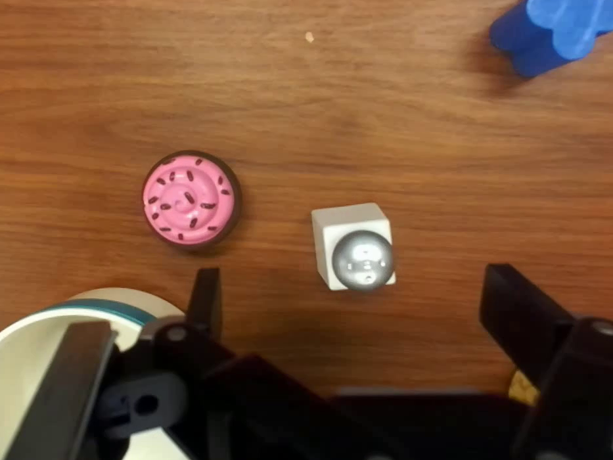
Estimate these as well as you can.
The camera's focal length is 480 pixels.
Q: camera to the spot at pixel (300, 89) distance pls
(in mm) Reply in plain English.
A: The range from the camera to the spot at pixel (300, 89) is 260 millimeters.
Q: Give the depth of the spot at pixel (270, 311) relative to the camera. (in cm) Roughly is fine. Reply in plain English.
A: In this image, the depth of the spot at pixel (270, 311) is roughly 27 centimeters.
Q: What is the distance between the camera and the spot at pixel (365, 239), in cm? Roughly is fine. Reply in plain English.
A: The spot at pixel (365, 239) is at a depth of 19 centimeters.
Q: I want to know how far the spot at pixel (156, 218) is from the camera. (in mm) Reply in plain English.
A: The spot at pixel (156, 218) sits 223 millimeters from the camera.
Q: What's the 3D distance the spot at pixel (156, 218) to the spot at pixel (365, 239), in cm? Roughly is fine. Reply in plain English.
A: Taking depth into account, the spot at pixel (156, 218) and the spot at pixel (365, 239) are 10 centimeters apart.
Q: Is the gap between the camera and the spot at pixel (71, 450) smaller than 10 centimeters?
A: Yes
